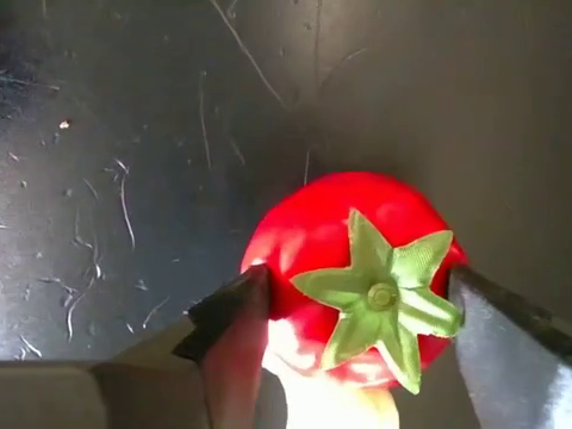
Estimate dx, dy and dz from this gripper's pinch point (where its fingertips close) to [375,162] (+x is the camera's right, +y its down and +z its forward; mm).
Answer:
(12, -39, 32)

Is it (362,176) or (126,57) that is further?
(126,57)

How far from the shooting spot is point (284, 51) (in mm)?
131

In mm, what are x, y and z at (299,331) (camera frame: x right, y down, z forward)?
(4, 29, 97)

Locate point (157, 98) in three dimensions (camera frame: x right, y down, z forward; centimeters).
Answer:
(-4.3, -4.0, 13.6)

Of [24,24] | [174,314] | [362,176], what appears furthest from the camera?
[174,314]

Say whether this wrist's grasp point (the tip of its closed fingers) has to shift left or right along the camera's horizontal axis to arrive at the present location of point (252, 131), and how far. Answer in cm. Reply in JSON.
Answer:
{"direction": "left", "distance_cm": 3.3}

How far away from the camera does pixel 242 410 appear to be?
0.080 meters

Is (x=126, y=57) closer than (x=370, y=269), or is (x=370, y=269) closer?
(x=370, y=269)

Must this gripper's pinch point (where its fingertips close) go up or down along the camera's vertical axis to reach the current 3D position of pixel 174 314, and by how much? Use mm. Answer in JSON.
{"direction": "down", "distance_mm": 19}

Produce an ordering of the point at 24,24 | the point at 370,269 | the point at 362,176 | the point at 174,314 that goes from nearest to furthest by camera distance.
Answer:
the point at 370,269 < the point at 362,176 < the point at 24,24 < the point at 174,314

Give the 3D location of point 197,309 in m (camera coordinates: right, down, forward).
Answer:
(-0.017, 0.018, 0.077)

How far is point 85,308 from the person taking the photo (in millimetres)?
157

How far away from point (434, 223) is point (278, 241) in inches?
1.66

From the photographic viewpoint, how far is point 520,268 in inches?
5.87

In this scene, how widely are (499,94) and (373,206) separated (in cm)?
7.5

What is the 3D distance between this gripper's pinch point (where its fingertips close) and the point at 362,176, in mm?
31

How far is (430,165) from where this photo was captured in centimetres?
13.9

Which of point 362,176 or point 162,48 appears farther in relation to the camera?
point 162,48

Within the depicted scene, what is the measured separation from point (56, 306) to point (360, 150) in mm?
131

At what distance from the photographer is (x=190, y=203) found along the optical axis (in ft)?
0.477

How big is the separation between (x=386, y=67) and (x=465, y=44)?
1.13 inches

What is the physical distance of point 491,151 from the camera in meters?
0.138

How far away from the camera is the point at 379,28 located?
0.128 metres

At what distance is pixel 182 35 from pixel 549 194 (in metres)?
0.147

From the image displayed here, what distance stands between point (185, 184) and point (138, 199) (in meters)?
0.018

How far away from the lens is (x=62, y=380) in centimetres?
3.7
